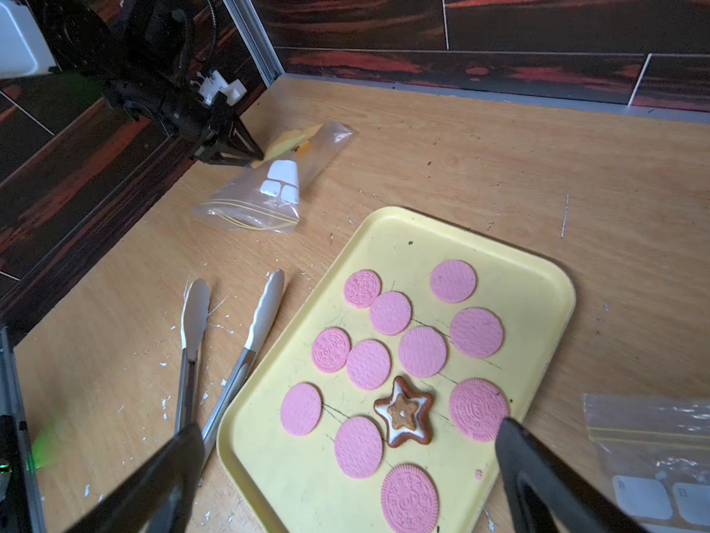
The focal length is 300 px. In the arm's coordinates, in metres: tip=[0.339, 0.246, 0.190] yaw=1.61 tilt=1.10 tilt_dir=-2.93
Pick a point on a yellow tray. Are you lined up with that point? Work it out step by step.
Yellow tray: pixel (420, 231)
Spot straight below the gripper: (419, 469)
Error right in the image ≈ 0.030 m
Error up in the image ≈ 0.212 m
Image right, in the arm's axes = (cos(yaw), sin(yaw)) = (cos(1.61), sin(1.61)) = (-0.039, 0.999)
Image up, in the arm's axes = (-sin(yaw), cos(yaw)) = (-0.999, -0.039)
Move = error right * image right + error up * image up = 0.030 * (-0.039, 0.999) + 0.212 * (-0.999, -0.039) = (-0.213, 0.022) m
Goal = tip + move = (0.339, 0.246) + (-0.213, 0.022) = (0.126, 0.268) m
Length of the move = sqrt((-0.213)^2 + 0.022^2) = 0.214 m
Lined up (within 0.02 m)? 0.214 >= 0.02, so no
